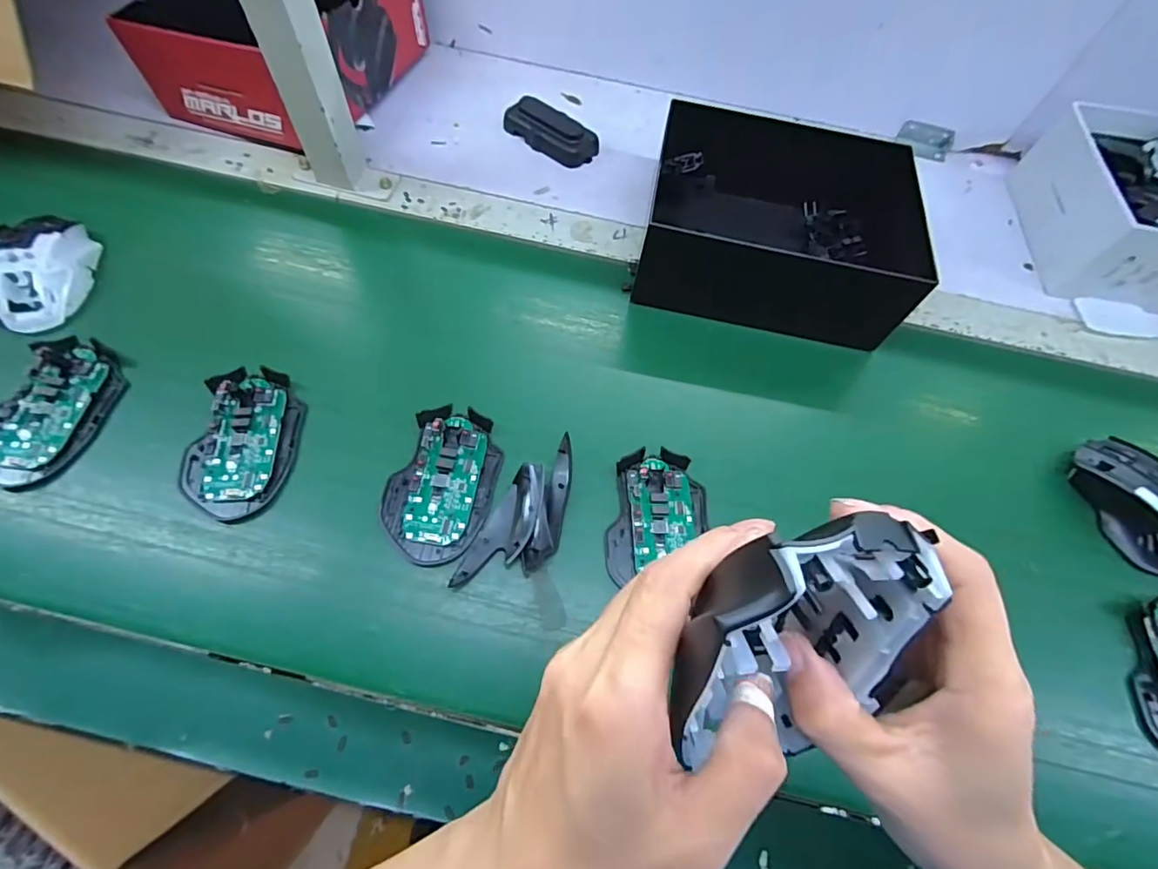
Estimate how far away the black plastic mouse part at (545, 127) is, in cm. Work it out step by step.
Edge pixels: (507, 108), (595, 156)
Physical size ≈ 10.7 cm
Apparent size = √((595 − 507)² + (156 − 108)²) = 100 px
Focal length ≈ 520 px
Distance from the camera = focal length × physical size ÷ apparent size = 520 × 10.7 ÷ 100 = 55.6 cm
